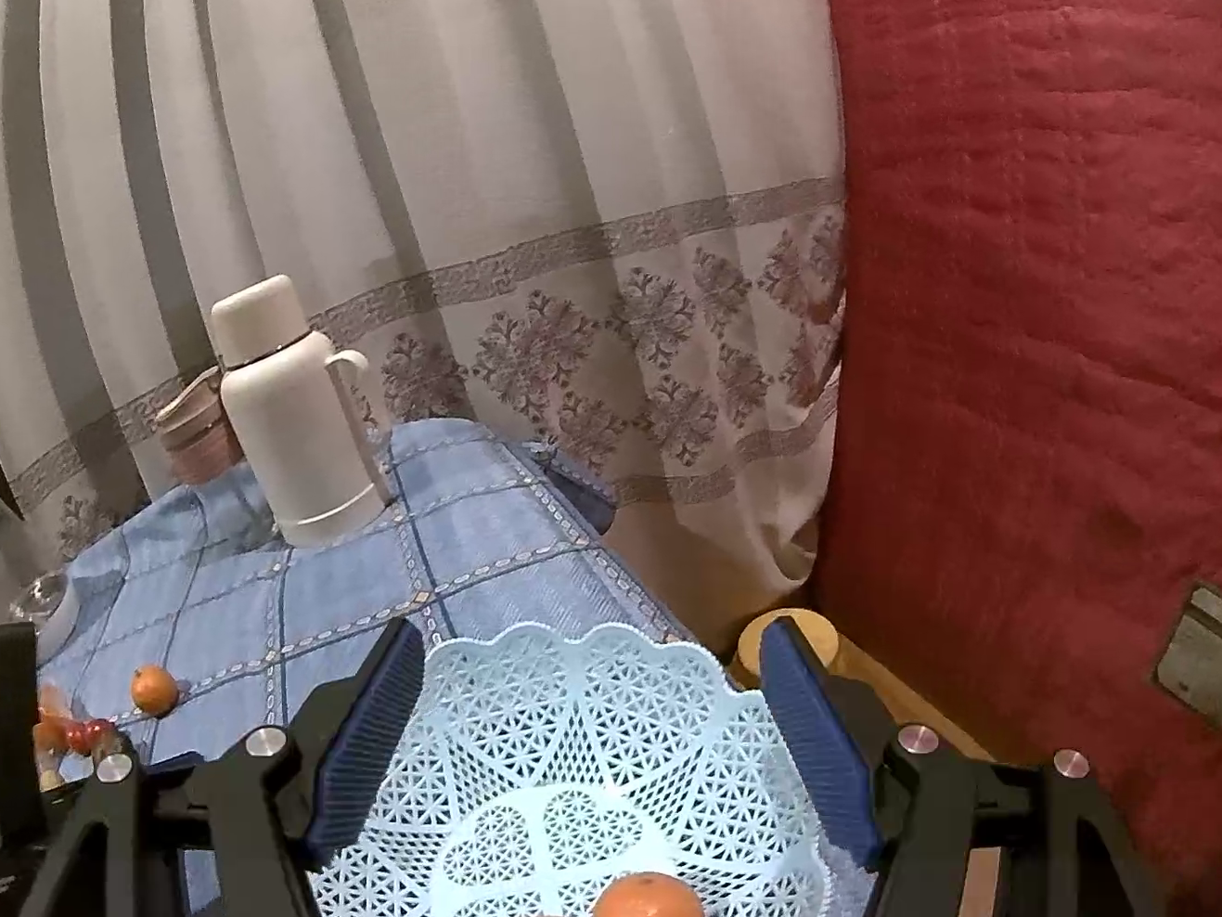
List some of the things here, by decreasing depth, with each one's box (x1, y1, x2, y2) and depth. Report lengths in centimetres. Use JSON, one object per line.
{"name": "pink container", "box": [155, 368, 243, 486], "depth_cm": 45.3}
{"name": "beige thermos", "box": [212, 275, 392, 548], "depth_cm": 44.8}
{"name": "orange fruit", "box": [131, 665, 179, 717], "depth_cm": 31.5}

